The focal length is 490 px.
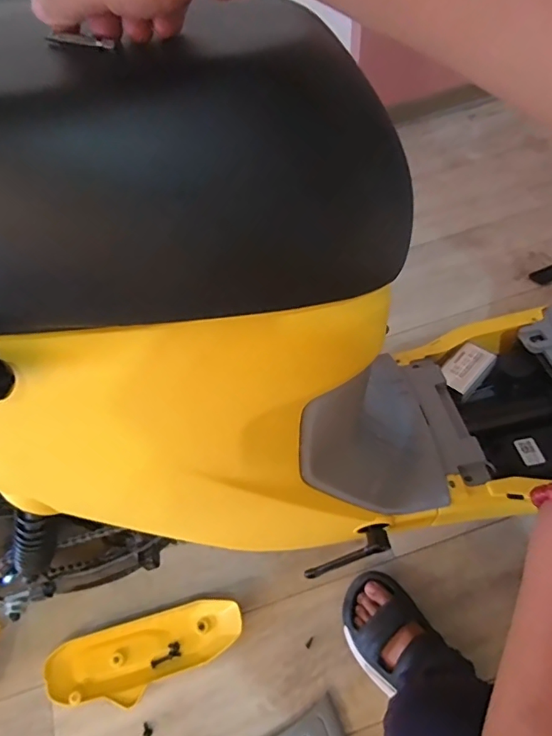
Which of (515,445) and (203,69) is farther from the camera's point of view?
(515,445)

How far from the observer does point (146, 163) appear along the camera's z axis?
27.4cm

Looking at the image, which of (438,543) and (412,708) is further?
(438,543)

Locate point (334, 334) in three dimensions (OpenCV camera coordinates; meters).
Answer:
(0.041, -0.023, 0.340)

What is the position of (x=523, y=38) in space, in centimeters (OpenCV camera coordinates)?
(8.4, -11.2, 16.7)

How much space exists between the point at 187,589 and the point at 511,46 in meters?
0.86

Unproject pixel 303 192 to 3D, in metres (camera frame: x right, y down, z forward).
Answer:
(0.016, -0.106, 0.294)

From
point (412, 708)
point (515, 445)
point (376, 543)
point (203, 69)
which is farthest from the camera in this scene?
point (515, 445)

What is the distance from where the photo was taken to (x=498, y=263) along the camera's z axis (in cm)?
108.8

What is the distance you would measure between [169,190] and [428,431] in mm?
464

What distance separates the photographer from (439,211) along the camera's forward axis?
1.19 m

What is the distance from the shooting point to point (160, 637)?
775 mm

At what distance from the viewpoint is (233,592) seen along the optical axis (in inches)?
31.43

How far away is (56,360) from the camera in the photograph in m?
0.31

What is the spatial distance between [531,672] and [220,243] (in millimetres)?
305

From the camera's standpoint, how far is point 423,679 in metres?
0.39

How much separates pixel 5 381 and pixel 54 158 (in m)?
0.13

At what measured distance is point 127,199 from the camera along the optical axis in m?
0.28

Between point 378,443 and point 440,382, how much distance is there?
0.596 ft

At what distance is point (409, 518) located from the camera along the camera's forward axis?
578 millimetres

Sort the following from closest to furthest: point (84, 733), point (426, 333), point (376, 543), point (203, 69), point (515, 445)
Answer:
point (203, 69), point (376, 543), point (515, 445), point (84, 733), point (426, 333)

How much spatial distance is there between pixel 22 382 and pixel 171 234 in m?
0.14
